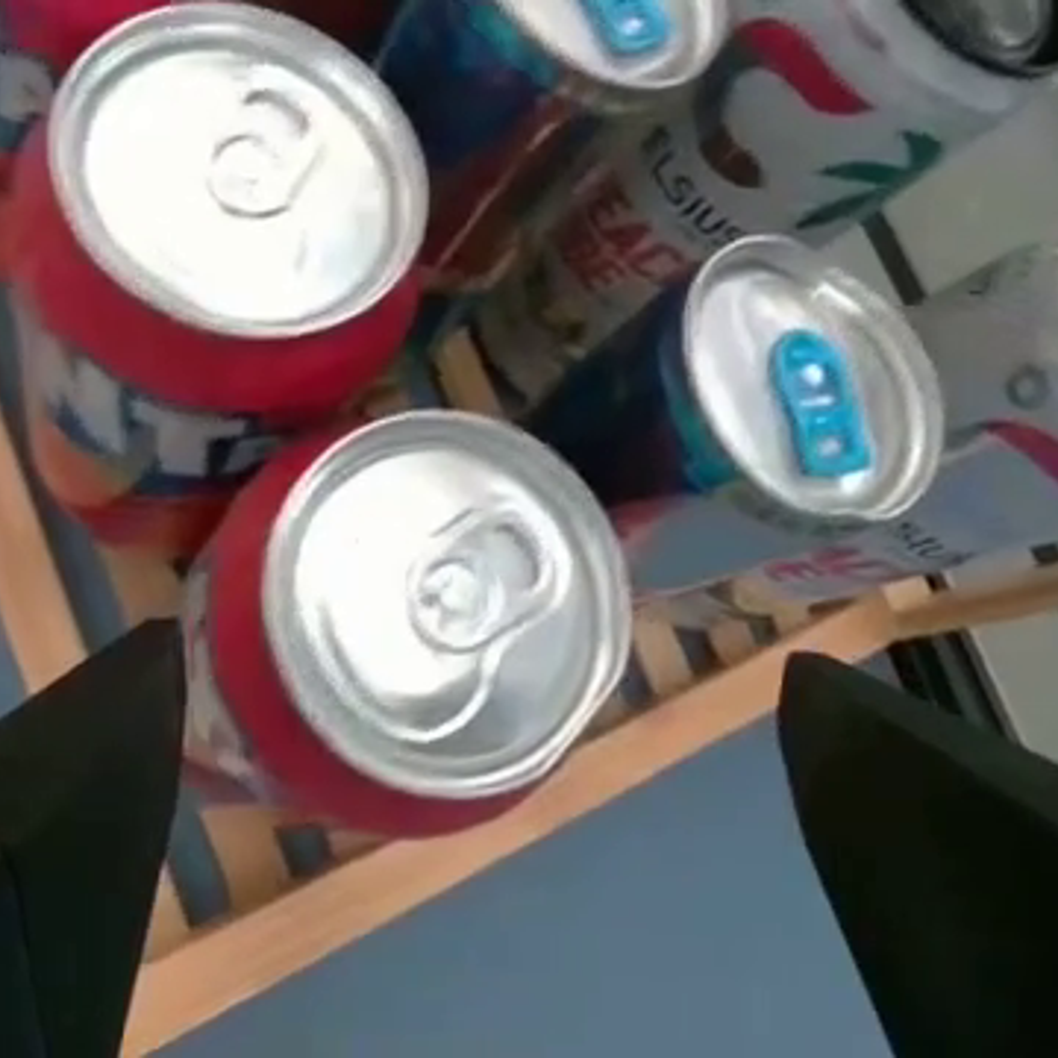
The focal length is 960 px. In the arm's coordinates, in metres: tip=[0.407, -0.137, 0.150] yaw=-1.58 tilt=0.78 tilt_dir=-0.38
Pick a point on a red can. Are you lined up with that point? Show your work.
Red can: at (412, 606)
Spot straight below the gripper: (450, 717)
Offset right in the image ≈ -0.006 m
Offset up in the image ≈ 0.015 m
Image right, in the arm's axes = (cos(yaw), sin(yaw)) = (cos(-1.58), sin(-1.58)) = (-0.009, -1.000)
Image up, in the arm's axes = (-sin(yaw), cos(yaw)) = (1.000, -0.009)
Move = offset right * image right + offset up * image up = -0.006 * (-0.009, -1.000) + 0.015 * (1.000, -0.009) = (0.015, 0.006) m
New position = tip + move = (0.407, -0.137) + (0.015, 0.006) = (0.422, -0.131) m
Distance to move = sqrt(0.015^2 + 0.006^2) = 0.016 m
Lined up (within 0.02 m)? 0.016 < 0.02, so yes
